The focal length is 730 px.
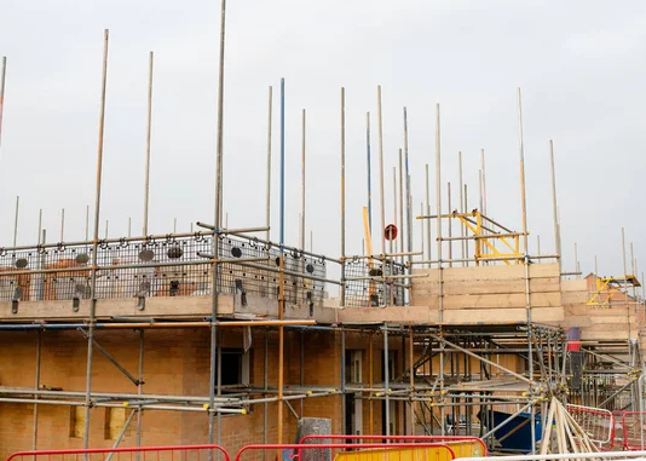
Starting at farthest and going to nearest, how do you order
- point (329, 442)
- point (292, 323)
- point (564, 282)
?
1. point (564, 282)
2. point (329, 442)
3. point (292, 323)

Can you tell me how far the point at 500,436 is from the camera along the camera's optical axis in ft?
74.1

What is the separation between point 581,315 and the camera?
22037 millimetres

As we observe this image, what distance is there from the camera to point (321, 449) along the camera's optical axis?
1198 cm

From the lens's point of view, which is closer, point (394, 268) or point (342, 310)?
point (342, 310)

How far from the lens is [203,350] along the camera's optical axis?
1357 cm

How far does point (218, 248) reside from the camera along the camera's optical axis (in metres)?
12.0

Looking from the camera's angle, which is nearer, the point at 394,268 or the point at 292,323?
the point at 292,323

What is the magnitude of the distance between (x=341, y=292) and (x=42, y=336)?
21.6ft

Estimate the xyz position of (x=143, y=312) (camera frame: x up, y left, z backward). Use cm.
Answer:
(-143, 313, -1264)

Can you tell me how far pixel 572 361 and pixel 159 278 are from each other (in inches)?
620

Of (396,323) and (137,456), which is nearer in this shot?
(137,456)

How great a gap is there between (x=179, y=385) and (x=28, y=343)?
13.9ft

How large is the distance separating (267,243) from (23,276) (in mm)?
5180

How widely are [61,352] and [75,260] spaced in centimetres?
194

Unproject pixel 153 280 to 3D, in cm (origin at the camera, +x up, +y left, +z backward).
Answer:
(-89, 306, -1306)

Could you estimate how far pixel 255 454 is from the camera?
1478 centimetres

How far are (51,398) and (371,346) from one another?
7.11 m

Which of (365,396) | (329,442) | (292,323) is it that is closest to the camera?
(292,323)

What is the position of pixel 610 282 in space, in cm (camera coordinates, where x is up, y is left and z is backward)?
(-242, -1332, -3405)

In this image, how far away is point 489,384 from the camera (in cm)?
1672

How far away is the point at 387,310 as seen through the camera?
1508 cm

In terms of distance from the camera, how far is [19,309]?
14.1 metres
